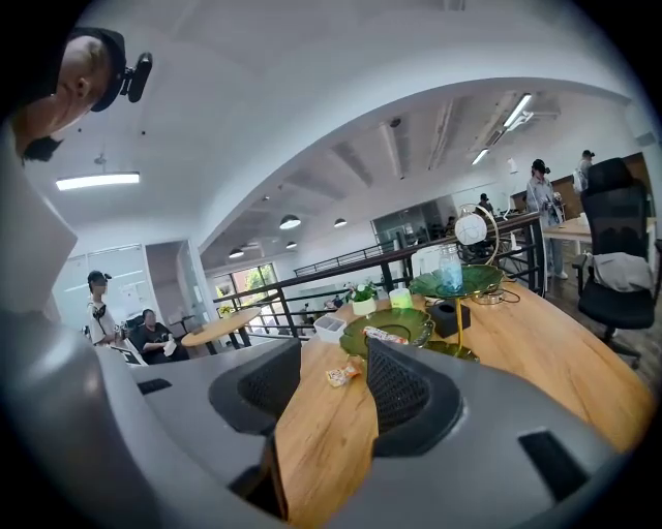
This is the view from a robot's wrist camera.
(1) How much farther away does the spot at pixel 447,161 sit than the spot at pixel 329,124? Use a full sentence.
Solution: Seen from the camera, the spot at pixel 447,161 lies further off than the spot at pixel 329,124 by about 3.25 m.
(2) Give me the range from the camera to the spot at pixel 201,272. Use a full sentence.
Solution: The picture puts the spot at pixel 201,272 at a depth of 2.67 m.
(3) Okay, the spot at pixel 235,161 versus the spot at pixel 253,255: which one's closer to the camera? Use a full sentence.
Solution: Of the spot at pixel 235,161 and the spot at pixel 253,255, the shallower in depth is the spot at pixel 235,161.
(4) Which is the more distant of the spot at pixel 354,131 and the spot at pixel 207,290? Use a full sentence.
Solution: Depth comparison of the spot at pixel 354,131 and the spot at pixel 207,290: the farther is the spot at pixel 207,290.
